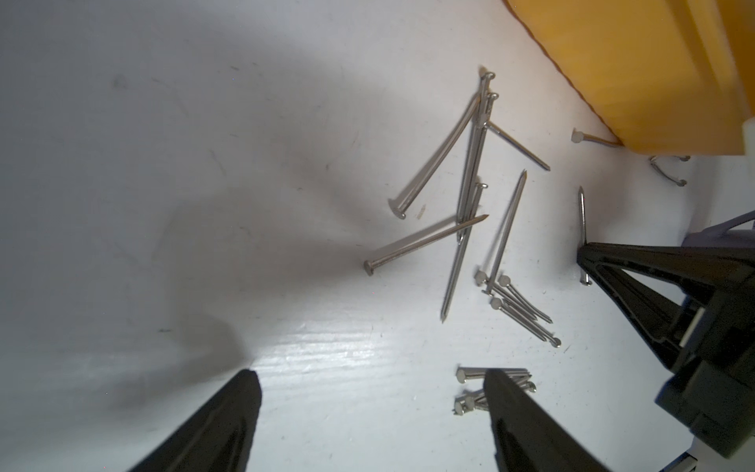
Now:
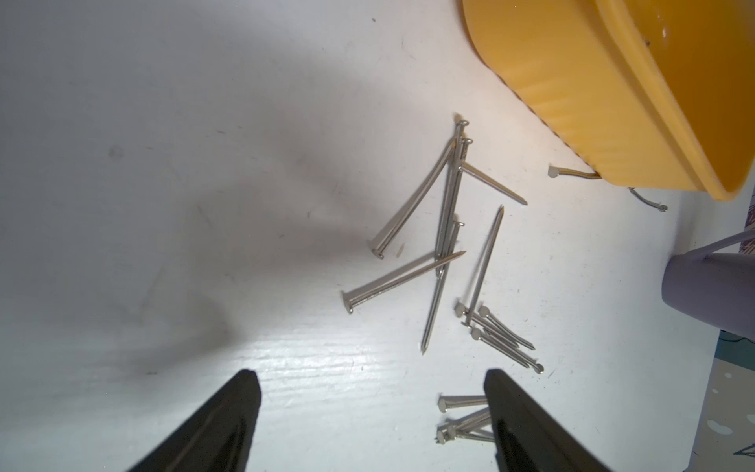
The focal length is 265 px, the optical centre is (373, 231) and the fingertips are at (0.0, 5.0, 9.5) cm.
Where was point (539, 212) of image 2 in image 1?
[561, 180]
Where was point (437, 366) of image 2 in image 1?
[456, 336]
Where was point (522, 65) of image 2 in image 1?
[552, 12]
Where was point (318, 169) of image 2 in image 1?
[337, 118]
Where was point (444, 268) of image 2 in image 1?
[466, 233]
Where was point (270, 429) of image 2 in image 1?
[288, 395]
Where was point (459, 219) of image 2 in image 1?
[482, 181]
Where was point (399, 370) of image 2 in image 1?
[418, 338]
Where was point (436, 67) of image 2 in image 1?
[462, 13]
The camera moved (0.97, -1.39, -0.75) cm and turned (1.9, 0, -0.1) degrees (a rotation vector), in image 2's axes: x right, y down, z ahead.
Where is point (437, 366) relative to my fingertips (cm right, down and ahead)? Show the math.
Same point in image 1: (456, 336)
Lens distortion: small
Corrected for the turn = (456, 336) rotated by (-1.9, 0, 0.1) degrees = (457, 346)
Disparity in x = 457 - 437 = 20 px
Pixels from centre = 457 - 373 = 84 px
Depth = (focal length * move right - pixels from centre * move ahead) / disparity = (265 * 0.97 - 84 * (-0.75)) / 20 = (257.05 - (-63)) / 20 = 320.05 / 20 = 16.0 cm
Right of the camera ~ 3.8 cm
Down from the camera ~ 7.6 cm
From the fingertips = (right, down, depth) - fingertips = (3.8, 7.6, 16.0) - (0.0, 5.0, 9.5) = (3.8, 2.6, 6.5) cm
If I closed now, would that point be between the fingertips? no
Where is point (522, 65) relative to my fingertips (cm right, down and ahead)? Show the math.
Same point in image 1: (552, 12)
Lens distortion: small
Corrected for the turn = (552, 12) rotated by (-1.9, 0, 0.1) degrees = (548, 27)
Disparity in y = 27 - 65 = -38 px
Pixels from centre = 27 - 231 = -204 px
Depth = (focal length * move down - pixels from centre * move ahead) / disparity = (265 * (-1.39) - (-204) * (-0.75)) / (-38) = (-368.35 - 153) / (-38) = -521.35 / (-38) = 13.7 cm
Right of the camera ~ 7.7 cm
Down from the camera ~ -8.0 cm
From the fingertips = (right, down, depth) - fingertips = (7.7, -8.0, 13.7) - (0.0, 5.0, 9.5) = (7.7, -13.0, 4.2) cm
If I closed now, would that point be between the fingertips? no
